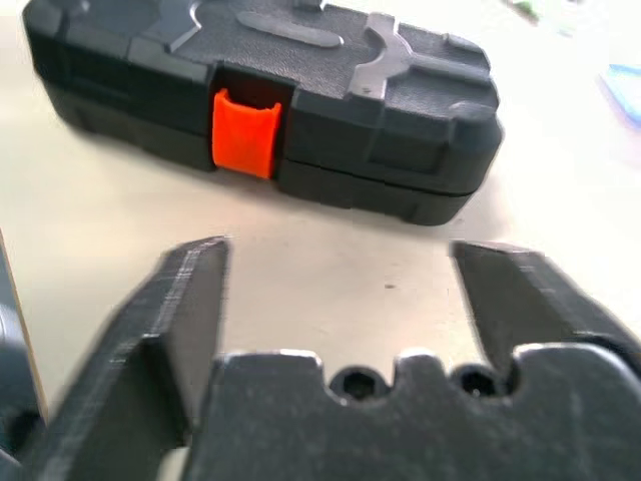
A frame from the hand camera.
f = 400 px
How far off is the point at (489, 348) from whoever took this picture? Answer in meters.
Answer:
0.086 metres
distance camera the black tool case seen at (300, 110)
Answer in meters.
Answer:
0.168 metres
Can you tell if the point at (205, 144) is more than 0.32 metres away from the camera?
Answer:
no
Which is the more distant of the point at (130, 303) and the point at (316, 284)?
Answer:
the point at (316, 284)
For this image, determine the depth of the point at (404, 166). Answer in meters.
Answer:
0.177 metres
